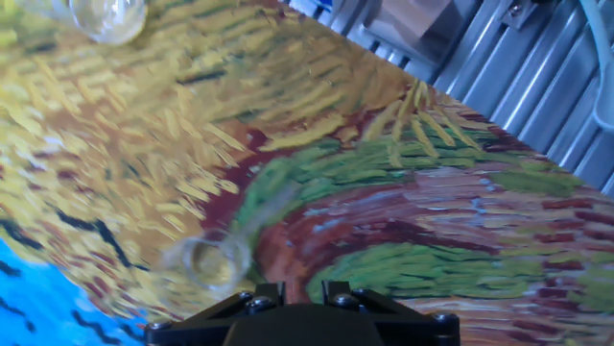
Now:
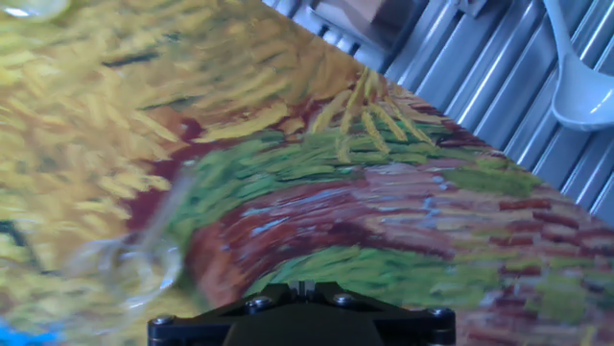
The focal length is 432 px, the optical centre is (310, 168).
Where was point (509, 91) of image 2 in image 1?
[552, 98]
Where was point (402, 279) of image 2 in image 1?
[451, 272]
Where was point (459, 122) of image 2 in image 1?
[504, 128]
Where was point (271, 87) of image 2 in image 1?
[327, 100]
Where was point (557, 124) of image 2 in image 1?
[598, 129]
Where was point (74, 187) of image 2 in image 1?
[154, 191]
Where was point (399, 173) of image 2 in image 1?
[448, 176]
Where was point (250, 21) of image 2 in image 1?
[307, 40]
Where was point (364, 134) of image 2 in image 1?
[414, 140]
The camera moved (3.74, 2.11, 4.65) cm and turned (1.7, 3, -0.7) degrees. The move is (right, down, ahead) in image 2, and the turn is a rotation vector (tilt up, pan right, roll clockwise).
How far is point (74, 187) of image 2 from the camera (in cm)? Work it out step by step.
In image 1: (154, 191)
Lens distortion: small
Corrected for the turn = (154, 191) rotated by (-1.7, -3, 0.7) degrees = (127, 202)
Parallax in x = 127 - 74 = 53 px
Pixels from centre = 127 - 310 = -183 px
Depth = (focal length × move right - pixels from centre × move ahead) / parallax = (432 × 3.74 - (-183) × 4.65) / 53 = (1615.68 - (-850.95)) / 53 = 2466.63 / 53 = 46.5 cm
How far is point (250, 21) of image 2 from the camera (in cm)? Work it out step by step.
In image 1: (307, 40)
Lens distortion: small
Corrected for the turn = (307, 40) rotated by (-1.7, -3, 0.7) degrees = (286, 53)
Parallax in x = 286 - 250 = 36 px
Pixels from centre = 286 - 310 = -24 px
Depth = (focal length × move right - pixels from centre × move ahead) / parallax = (432 × 3.74 - (-24) × 4.65) / 36 = (1615.68 - (-111.6)) / 36 = 1727.28 / 36 = 48.0 cm
